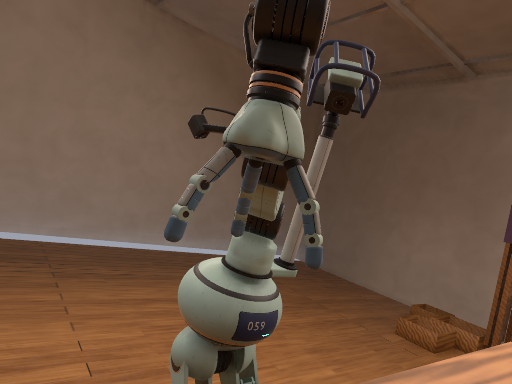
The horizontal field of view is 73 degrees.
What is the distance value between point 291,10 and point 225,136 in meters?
0.14

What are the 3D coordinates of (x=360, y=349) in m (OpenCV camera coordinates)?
(0.955, 1.440, 3.136)

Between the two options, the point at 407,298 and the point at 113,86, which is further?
the point at 407,298

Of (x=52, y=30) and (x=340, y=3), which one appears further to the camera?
(x=52, y=30)

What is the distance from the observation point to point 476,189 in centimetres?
482.2

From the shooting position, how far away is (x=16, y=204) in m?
4.44

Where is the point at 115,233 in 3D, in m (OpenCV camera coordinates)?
(-2.140, 0.632, 5.225)

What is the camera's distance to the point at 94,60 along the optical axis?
15.597ft

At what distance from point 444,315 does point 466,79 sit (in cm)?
347.3

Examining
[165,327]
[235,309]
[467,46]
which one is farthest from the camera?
[467,46]

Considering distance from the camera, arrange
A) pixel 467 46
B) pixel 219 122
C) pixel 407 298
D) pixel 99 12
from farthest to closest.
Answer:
pixel 219 122, pixel 407 298, pixel 99 12, pixel 467 46

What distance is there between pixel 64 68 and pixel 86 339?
3.75m

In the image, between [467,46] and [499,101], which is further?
[499,101]

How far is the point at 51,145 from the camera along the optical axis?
15.037 ft

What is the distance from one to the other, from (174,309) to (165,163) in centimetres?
296.7

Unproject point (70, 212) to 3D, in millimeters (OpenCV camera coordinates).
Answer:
(-2608, 288, 4823)

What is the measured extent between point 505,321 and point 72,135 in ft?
18.59

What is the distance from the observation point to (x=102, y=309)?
2780 millimetres

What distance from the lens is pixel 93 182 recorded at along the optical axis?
4.95 m

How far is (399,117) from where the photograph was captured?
19.563 ft

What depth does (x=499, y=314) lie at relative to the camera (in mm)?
3561

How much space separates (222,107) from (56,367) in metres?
4.82

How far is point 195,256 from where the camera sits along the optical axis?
5422 millimetres
